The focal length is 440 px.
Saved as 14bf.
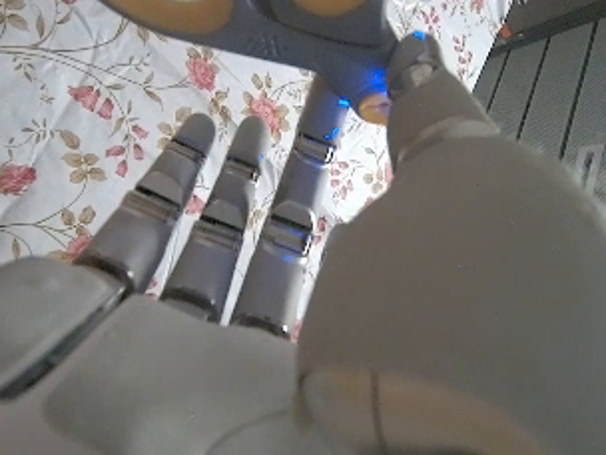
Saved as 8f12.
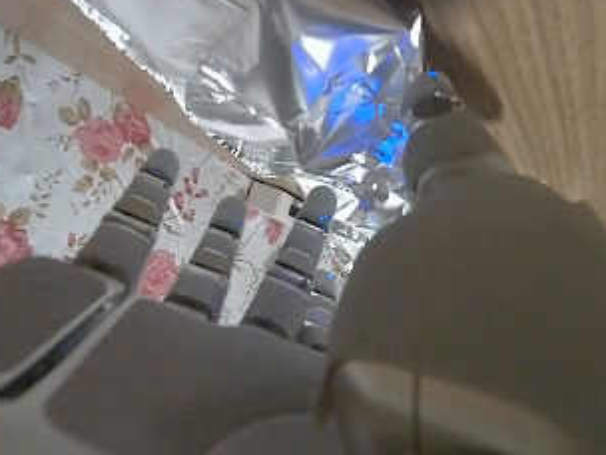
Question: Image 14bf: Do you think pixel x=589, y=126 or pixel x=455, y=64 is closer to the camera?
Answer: The closer one is pixel x=455, y=64.

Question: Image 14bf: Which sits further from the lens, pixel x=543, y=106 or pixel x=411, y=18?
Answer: I'd go with pixel x=543, y=106.

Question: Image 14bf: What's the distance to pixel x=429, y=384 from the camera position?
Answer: Around 4.7 cm.

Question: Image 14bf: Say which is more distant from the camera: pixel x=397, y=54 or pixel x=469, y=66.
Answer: Pixel x=469, y=66 is further away.

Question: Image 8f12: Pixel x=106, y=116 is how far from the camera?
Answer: About 54.5 cm from the camera.

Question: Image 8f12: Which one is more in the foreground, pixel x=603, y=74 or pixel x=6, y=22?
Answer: Pixel x=603, y=74, by the look of it.

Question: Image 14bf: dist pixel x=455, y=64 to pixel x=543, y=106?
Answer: Around 104.0 cm.

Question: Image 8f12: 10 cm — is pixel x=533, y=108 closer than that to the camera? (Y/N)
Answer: N

